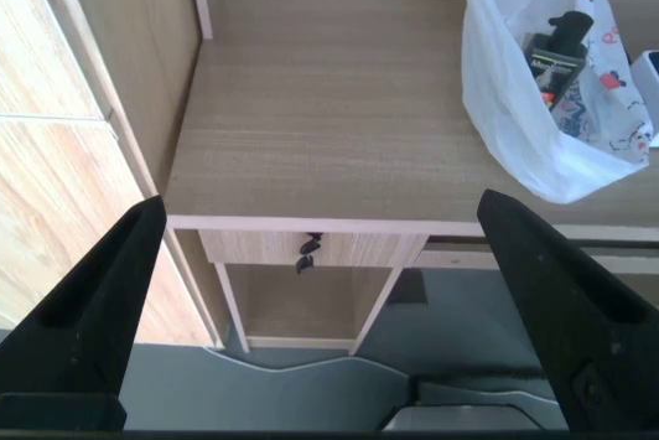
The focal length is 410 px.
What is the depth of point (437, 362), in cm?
106.4
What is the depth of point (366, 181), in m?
0.479
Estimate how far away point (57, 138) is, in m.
0.395
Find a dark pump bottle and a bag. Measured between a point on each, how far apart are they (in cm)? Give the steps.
Dark pump bottle: pixel (556, 51), depth ≈ 45.9 cm
Bag: pixel (570, 149), depth ≈ 39.1 cm
Gap in the image plane ≈ 12.9 cm
Depth gap = 45.9 − 39.1 = 6.8 cm
Distance = √(gap in the image plane² + depth gap²) = √(12.9² + 6.8²) = 14.6 cm
